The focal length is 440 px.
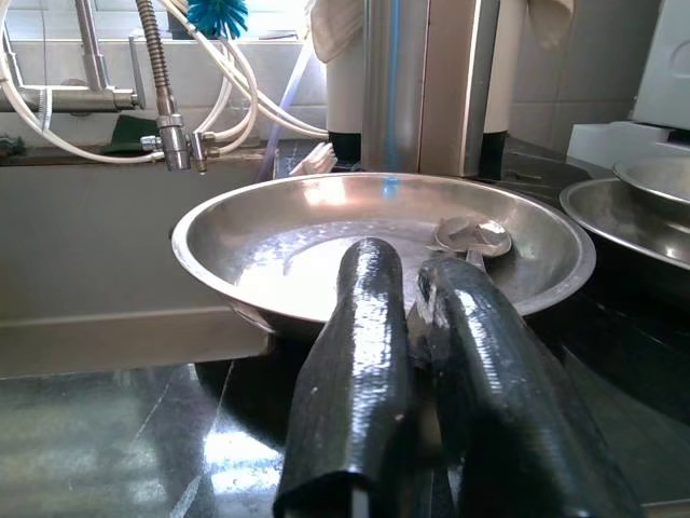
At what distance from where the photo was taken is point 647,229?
0.737 ft

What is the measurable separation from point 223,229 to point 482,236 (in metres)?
0.140

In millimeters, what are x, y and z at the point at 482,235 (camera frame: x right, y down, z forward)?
(74, -8, 233)

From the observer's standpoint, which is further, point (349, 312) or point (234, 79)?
point (234, 79)

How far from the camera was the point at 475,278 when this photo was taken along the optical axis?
79 mm

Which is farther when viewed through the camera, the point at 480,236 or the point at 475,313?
the point at 480,236

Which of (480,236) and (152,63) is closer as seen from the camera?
(480,236)

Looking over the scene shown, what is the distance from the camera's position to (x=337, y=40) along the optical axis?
0.426 meters

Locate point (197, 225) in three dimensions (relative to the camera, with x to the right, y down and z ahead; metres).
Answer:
(-0.072, -0.013, 0.214)

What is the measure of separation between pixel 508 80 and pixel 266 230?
35.1 cm

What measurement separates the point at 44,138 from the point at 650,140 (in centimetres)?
67.0

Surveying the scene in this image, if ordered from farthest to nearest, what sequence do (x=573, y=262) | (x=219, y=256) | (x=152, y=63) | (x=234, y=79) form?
1. (x=234, y=79)
2. (x=152, y=63)
3. (x=219, y=256)
4. (x=573, y=262)

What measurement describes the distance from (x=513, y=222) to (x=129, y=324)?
0.540m

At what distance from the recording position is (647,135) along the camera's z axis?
469 millimetres

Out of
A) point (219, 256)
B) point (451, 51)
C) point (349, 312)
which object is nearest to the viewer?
point (349, 312)

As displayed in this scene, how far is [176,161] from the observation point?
41.9 centimetres

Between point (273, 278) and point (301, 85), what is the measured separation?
1.293ft

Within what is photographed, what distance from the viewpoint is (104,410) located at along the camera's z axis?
14.0 centimetres

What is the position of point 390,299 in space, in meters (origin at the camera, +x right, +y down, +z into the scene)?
(0.008, 0.008, 0.072)

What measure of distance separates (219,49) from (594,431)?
1.694 ft

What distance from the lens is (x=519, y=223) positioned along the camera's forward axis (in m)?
0.242

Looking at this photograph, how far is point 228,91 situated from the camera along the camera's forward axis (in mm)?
543

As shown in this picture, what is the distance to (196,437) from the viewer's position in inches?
5.16
